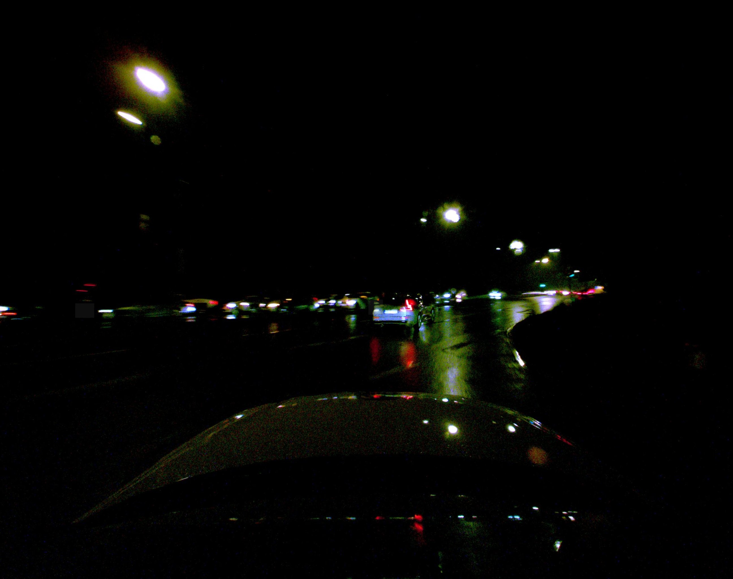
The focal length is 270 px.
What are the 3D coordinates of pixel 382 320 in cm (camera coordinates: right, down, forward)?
(40, 117, 996)

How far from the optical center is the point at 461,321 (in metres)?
12.7

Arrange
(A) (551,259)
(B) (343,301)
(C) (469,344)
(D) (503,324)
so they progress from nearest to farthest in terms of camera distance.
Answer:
1. (C) (469,344)
2. (D) (503,324)
3. (A) (551,259)
4. (B) (343,301)

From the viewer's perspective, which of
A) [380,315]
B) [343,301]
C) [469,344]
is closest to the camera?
[469,344]

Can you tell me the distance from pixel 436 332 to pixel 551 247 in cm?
1245

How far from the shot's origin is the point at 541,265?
1743 cm

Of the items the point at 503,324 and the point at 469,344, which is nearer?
the point at 469,344

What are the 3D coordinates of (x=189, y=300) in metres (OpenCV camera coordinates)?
(-13.18, 0.92, 19.80)

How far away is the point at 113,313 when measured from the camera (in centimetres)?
1665

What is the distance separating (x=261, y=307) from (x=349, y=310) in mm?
5862

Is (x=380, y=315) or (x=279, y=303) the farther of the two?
(x=279, y=303)

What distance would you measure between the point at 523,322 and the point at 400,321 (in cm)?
490

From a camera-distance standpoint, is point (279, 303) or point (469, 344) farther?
point (279, 303)

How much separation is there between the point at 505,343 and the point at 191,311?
20715 mm

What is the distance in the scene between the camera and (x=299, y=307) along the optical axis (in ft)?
61.5

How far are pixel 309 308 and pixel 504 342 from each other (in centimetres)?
1436

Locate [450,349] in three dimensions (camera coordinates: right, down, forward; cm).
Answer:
(202, 156, 699)

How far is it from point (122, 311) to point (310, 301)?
37.3 ft

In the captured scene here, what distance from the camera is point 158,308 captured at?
18.3 m

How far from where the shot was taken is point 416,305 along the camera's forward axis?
10579 millimetres

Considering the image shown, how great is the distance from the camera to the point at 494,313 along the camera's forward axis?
16992 mm

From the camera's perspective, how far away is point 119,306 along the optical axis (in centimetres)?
1693

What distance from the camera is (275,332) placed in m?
10.3
